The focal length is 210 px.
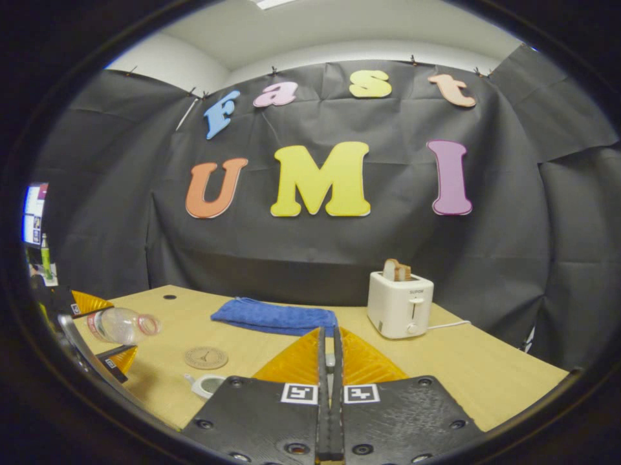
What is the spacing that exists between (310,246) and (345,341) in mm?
589

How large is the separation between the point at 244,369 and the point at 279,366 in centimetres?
31.9

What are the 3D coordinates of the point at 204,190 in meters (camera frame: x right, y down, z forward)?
(-0.492, -0.217, 0.846)

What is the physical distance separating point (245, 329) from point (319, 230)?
0.432m

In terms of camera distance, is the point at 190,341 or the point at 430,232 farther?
the point at 430,232

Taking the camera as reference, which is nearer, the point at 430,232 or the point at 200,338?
the point at 200,338

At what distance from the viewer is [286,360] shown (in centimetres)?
9.2

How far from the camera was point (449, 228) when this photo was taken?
55.4cm

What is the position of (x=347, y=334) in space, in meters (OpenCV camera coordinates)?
(0.023, 0.079, 0.122)

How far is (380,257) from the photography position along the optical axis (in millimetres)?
638

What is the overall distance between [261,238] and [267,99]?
32.86 inches

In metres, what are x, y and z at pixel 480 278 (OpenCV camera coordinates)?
(0.568, 0.175, 0.502)

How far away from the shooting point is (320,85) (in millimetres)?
779

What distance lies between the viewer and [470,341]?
30.8cm

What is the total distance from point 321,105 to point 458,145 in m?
0.612

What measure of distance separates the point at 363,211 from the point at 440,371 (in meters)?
0.569

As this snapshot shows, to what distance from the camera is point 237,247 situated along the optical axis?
2.481 ft

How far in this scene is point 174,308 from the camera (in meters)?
0.548

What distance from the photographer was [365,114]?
705mm

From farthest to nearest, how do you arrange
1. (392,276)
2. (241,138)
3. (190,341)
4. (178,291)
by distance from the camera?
(241,138)
(178,291)
(392,276)
(190,341)

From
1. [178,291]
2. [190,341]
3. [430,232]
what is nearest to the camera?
[190,341]

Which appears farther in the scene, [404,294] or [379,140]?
[379,140]

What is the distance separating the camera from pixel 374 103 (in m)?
0.693
